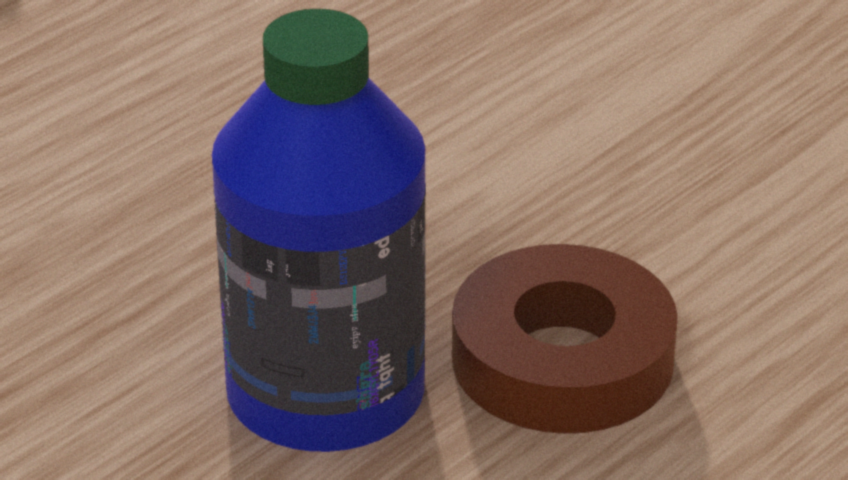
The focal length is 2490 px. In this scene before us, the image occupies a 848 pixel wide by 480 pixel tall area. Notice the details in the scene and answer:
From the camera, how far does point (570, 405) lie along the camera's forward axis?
757mm

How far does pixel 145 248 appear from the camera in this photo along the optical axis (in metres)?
0.84

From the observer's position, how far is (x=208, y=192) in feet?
2.83

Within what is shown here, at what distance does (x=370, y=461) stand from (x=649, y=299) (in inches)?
4.13

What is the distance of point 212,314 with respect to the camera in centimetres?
80.9

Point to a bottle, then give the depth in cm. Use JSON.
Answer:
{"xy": [321, 244], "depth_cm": 70.8}

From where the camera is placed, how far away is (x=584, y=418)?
2.496 ft

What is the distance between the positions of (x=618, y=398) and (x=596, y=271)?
0.05 m

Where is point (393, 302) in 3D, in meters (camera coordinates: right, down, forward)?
(-0.009, 0.018, 0.733)

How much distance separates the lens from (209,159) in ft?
2.88

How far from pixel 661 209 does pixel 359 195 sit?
0.593ft

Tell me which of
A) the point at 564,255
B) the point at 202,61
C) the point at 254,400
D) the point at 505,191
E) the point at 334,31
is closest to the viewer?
the point at 334,31

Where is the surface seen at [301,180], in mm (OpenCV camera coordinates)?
(-35, -17, 702)

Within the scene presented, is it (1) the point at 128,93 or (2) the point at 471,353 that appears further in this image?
(1) the point at 128,93

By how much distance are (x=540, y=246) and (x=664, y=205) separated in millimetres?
68

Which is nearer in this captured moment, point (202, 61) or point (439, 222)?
point (439, 222)

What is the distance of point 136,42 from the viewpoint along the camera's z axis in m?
0.94

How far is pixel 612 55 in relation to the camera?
0.93 meters
